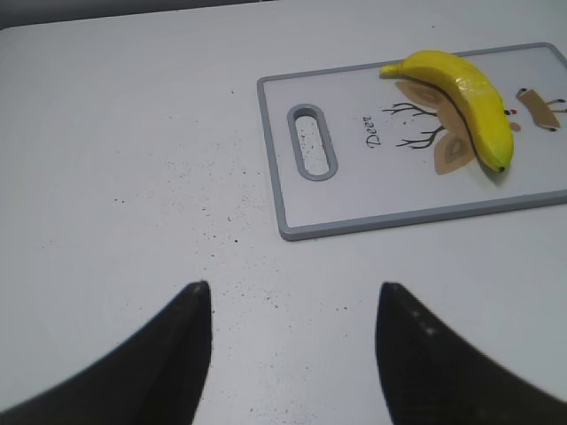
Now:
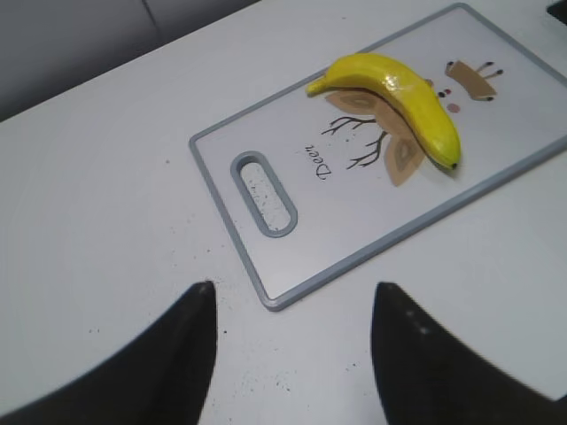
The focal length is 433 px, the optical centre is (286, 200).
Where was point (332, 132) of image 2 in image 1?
[393, 112]
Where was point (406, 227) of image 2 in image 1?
[436, 209]
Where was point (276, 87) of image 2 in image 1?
[353, 62]
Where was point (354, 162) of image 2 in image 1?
[405, 143]
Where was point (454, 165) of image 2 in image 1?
[502, 169]
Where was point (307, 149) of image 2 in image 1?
[365, 119]
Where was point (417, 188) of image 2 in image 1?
[458, 180]
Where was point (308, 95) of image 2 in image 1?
[380, 76]
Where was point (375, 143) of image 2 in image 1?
[430, 133]
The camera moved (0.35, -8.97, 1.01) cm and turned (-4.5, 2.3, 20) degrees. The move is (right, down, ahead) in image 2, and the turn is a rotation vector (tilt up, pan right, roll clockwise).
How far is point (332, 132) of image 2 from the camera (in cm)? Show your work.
In image 1: (393, 112)
Lens distortion: small
Without the rotation = (393, 112) rotated by (4.5, -2.3, -20) degrees = (334, 48)
Parallax in y = 48 - 132 = -84 px
Pixels from centre = 48 - 200 = -152 px
Depth = (focal length · move down - pixels from centre · move ahead) / parallax = (433 · (-8.97) - (-152) · 1.01) / (-84) = (-3884.01 - (-153.52)) / (-84) = -3730.49 / (-84) = 44.4 cm
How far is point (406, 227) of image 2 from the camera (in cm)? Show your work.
In image 1: (436, 209)
Lens distortion: small
Without the rotation = (436, 209) rotated by (4.5, -2.3, -20) degrees = (406, 127)
Parallax in y = 127 - 227 = -100 px
Pixels from centre = 127 - 200 = -73 px
Depth = (focal length · move down - pixels from centre · move ahead) / parallax = (433 · (-8.97) - (-73) · 1.01) / (-100) = (-3884.01 - (-73.73)) / (-100) = -3810.28 / (-100) = 38.1 cm
